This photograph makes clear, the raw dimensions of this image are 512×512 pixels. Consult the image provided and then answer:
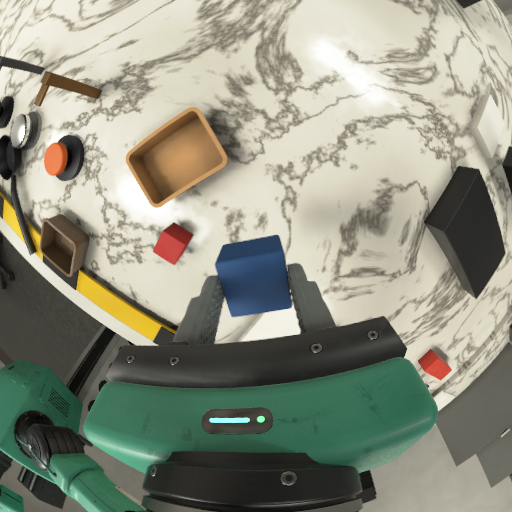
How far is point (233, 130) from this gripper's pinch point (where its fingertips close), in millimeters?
234

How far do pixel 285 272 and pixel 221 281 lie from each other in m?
0.047

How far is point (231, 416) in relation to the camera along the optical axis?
4.6 cm

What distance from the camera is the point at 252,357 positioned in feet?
0.221

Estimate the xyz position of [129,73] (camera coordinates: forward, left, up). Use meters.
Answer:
(0.227, 0.208, 0.301)

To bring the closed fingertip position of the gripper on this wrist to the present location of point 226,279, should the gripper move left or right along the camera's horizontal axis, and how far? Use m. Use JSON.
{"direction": "left", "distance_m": 0.020}

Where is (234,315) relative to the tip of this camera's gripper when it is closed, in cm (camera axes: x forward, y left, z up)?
(0.6, 1.6, -2.9)

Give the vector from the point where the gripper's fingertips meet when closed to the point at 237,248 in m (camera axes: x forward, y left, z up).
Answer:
(0.007, 0.014, 0.025)

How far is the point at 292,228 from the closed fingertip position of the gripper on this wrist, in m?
0.197

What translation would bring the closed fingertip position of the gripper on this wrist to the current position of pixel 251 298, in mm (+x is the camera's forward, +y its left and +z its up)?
(-1, 2, -13)

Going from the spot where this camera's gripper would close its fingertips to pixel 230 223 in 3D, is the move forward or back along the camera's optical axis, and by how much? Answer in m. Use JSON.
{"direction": "forward", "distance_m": 0.172}

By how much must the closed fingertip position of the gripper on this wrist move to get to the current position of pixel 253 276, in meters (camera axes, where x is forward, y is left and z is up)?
(-0.008, 0.001, 0.004)

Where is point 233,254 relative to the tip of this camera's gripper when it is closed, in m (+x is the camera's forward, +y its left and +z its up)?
(-0.003, 0.016, 0.020)

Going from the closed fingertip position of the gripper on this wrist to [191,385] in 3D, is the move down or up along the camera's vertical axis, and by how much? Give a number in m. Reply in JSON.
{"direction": "down", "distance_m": 0.023}

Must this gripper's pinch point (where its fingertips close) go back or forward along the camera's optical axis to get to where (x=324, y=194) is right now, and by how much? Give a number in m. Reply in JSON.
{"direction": "forward", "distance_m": 0.156}

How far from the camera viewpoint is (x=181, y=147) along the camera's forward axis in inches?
11.20

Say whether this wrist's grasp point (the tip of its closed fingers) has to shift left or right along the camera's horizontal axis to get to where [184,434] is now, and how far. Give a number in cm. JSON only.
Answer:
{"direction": "left", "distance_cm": 1.8}

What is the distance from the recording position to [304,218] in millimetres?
335

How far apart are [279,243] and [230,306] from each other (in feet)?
0.202

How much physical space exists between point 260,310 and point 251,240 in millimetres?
58
